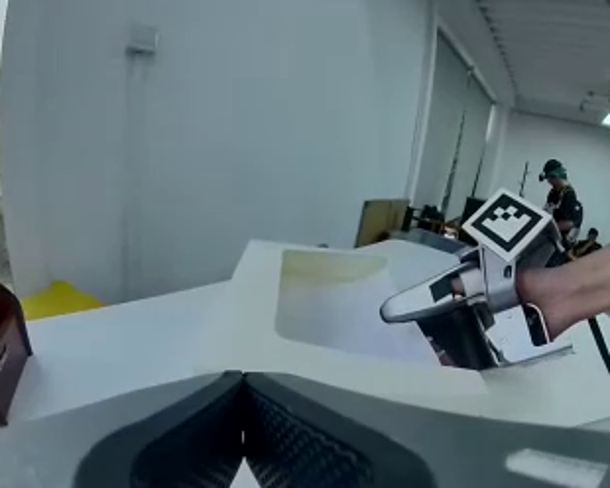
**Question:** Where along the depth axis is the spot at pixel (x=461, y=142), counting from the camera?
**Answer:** about 3557 mm

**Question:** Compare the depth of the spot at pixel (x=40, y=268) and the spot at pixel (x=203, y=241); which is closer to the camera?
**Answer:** the spot at pixel (x=40, y=268)

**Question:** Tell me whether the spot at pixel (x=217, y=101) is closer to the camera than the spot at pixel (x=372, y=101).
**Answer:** yes

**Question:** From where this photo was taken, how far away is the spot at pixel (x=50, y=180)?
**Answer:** about 591 mm

